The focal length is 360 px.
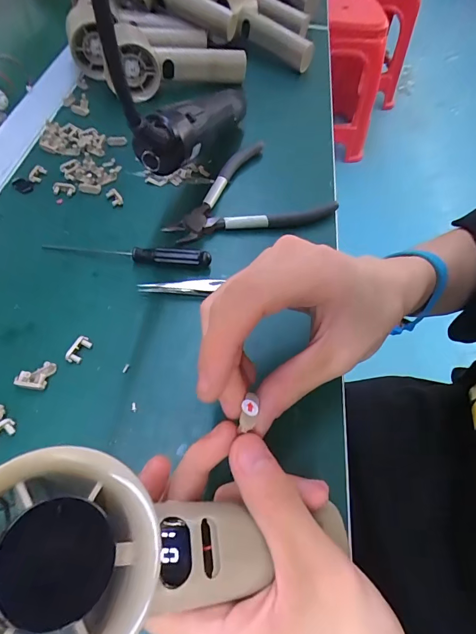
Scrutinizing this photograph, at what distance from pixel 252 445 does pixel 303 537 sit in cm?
3.9

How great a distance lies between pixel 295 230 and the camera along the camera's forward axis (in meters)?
0.329

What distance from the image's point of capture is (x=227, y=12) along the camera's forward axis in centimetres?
43.4

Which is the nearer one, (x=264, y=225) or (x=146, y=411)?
(x=146, y=411)

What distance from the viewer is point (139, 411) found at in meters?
0.230

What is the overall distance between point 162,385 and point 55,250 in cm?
14.7

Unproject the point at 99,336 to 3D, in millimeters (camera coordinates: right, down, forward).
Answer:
(-97, 14, 255)

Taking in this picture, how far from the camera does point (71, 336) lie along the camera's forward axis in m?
0.253

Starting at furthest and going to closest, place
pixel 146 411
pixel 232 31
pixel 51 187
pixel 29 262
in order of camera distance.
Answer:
pixel 232 31, pixel 51 187, pixel 29 262, pixel 146 411

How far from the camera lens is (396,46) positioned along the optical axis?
168.8 centimetres

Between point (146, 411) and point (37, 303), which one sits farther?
point (37, 303)

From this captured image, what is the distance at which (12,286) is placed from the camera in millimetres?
271

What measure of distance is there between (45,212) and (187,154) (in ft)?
0.471

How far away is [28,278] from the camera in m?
0.276

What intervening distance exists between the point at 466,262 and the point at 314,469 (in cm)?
21.6

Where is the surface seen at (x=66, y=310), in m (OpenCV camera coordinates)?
(-0.125, -0.005, 0.266)

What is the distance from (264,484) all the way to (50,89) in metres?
0.453

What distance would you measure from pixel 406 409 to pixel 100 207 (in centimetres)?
35.8

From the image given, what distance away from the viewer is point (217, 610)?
132 millimetres

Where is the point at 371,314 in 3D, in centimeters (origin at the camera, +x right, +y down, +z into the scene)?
(6.7, -0.1, 18.3)

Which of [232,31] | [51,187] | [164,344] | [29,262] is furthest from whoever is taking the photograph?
[232,31]

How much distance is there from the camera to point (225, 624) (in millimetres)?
129

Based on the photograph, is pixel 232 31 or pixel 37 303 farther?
pixel 232 31
